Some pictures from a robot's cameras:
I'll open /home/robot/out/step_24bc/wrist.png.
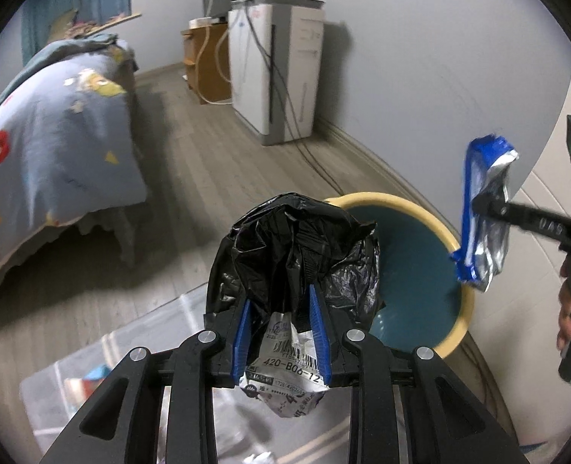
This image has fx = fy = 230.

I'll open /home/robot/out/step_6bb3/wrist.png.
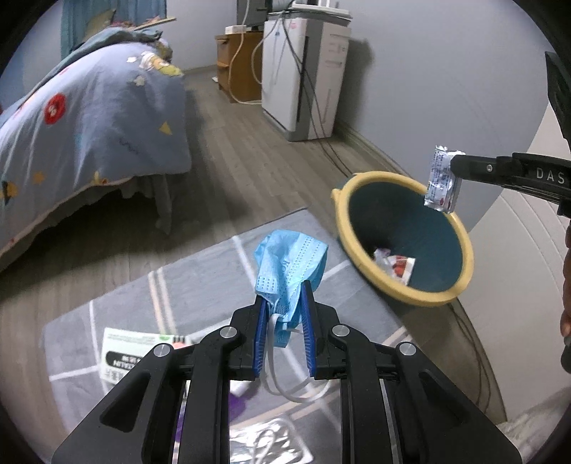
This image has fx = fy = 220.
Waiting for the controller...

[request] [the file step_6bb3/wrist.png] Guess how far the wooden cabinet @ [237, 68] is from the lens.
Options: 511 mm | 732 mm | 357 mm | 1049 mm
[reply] 1049 mm
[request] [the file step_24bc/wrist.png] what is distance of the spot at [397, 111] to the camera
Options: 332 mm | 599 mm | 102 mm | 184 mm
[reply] 599 mm
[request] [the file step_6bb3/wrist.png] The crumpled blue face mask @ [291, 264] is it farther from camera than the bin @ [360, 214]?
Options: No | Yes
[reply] No
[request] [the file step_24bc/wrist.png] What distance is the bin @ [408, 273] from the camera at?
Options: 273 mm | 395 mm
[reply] 395 mm
